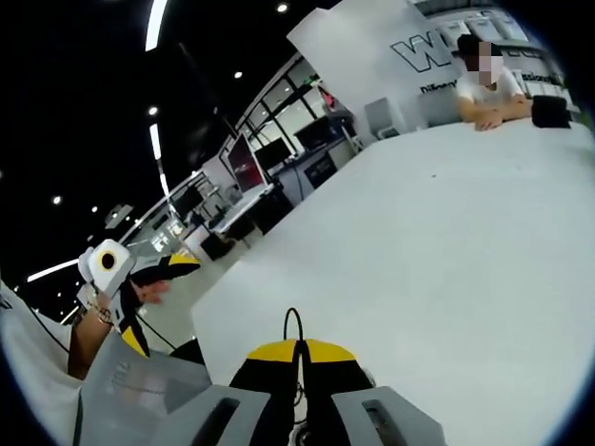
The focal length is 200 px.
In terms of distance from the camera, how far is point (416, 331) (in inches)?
6.03

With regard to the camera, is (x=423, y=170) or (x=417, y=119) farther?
(x=417, y=119)

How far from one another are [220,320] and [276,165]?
2.642 meters

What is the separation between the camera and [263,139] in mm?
4394

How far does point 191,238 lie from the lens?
11.499 ft

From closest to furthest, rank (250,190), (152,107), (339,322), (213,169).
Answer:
(339,322) < (250,190) < (152,107) < (213,169)

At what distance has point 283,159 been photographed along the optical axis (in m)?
2.834

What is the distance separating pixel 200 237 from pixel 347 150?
9.889 feet

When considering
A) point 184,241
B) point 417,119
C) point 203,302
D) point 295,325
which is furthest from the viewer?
point 184,241

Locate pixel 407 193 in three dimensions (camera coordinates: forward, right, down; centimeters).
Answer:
(38.6, 23.7, -6.8)

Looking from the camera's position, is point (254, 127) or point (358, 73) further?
point (254, 127)

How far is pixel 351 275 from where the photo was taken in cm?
28.2

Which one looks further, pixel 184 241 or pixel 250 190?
pixel 184 241

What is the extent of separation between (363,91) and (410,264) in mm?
2388

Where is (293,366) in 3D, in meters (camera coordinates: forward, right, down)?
(0.067, -0.002, 0.059)

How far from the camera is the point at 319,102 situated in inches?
121.55

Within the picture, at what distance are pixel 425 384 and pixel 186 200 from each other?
12.958 feet

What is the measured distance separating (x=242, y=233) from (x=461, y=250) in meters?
3.852

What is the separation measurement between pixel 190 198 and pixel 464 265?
3.924m

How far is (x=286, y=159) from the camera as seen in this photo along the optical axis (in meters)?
2.884

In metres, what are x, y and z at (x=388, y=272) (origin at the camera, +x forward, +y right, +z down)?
(0.245, 0.123, 0.065)

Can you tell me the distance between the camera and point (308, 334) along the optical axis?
0.230 metres

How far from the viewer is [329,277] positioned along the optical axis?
30.8 centimetres
